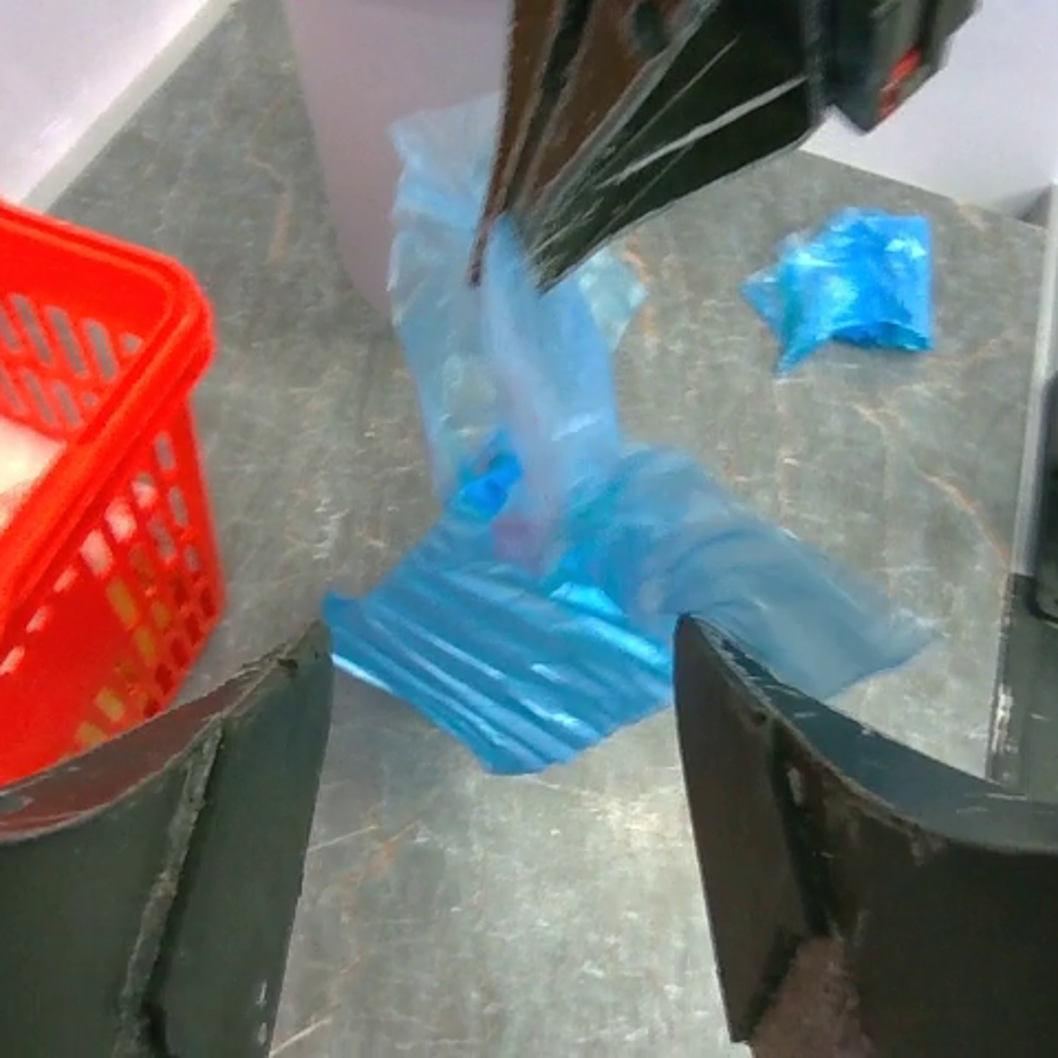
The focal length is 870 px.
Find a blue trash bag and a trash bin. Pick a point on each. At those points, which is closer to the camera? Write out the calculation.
Blue trash bag: at (854, 281), depth ≈ 61.2 cm
Trash bin: at (378, 60), depth ≈ 40.0 cm
Compare the depths: 40.0 < 61.2
Closer to the camera: trash bin
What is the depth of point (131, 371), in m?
0.271
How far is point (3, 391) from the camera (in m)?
0.391
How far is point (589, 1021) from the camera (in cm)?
41.3
